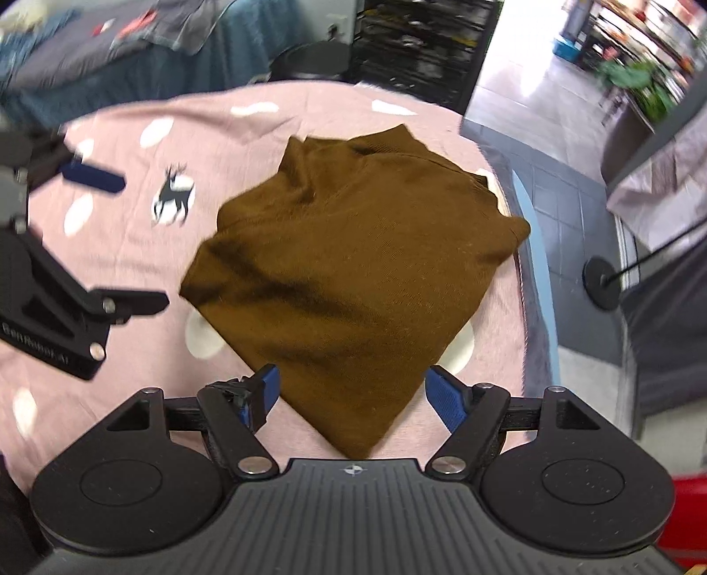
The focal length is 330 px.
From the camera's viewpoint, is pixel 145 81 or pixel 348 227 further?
pixel 145 81

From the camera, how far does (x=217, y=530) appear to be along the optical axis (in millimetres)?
37

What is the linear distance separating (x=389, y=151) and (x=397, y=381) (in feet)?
0.627

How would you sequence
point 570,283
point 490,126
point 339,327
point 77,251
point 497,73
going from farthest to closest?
point 497,73, point 490,126, point 570,283, point 77,251, point 339,327

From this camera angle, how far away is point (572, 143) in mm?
1464

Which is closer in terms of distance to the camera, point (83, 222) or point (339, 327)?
point (339, 327)

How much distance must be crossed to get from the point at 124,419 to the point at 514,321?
0.259 meters

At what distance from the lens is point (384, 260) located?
223 millimetres

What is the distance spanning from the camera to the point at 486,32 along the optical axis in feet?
1.742

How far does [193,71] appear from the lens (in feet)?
2.306

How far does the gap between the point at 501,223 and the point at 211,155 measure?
29.5cm

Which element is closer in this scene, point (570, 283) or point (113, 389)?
point (113, 389)

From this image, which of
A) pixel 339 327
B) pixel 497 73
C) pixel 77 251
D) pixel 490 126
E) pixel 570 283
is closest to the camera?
pixel 339 327

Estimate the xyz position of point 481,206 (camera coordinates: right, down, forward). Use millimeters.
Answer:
(105, -69, 254)

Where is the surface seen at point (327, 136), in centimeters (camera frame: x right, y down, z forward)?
(-2.7, -14.7, 29.1)

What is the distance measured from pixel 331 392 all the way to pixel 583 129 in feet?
7.582

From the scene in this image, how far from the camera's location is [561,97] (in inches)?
66.81

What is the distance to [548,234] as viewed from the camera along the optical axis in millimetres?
1116

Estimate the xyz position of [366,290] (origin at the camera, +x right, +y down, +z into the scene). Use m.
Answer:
(0.007, 0.001, 0.212)

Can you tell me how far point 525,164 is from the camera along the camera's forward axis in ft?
4.158

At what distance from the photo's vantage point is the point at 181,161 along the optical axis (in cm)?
31.5

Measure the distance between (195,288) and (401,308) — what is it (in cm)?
15.6

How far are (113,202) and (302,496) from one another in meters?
0.408
